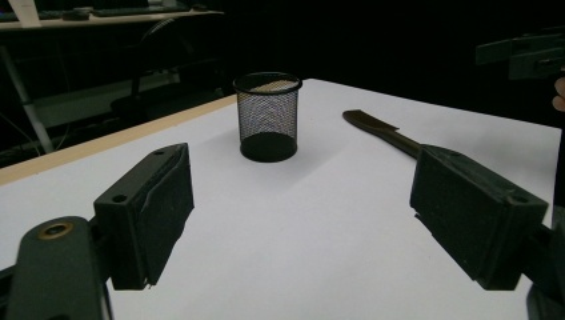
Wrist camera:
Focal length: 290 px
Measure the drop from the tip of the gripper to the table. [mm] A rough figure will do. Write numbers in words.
One hundred forty-seven millimetres
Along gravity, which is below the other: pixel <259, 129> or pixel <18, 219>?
Pixel <18, 219>
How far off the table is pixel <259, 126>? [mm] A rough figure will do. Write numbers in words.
Fifty-three millimetres
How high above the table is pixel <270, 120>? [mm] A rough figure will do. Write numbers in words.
Sixty-two millimetres
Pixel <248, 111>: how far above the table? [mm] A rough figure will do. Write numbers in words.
Seventy-two millimetres
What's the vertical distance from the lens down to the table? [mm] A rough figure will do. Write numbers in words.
Two hundred six millimetres
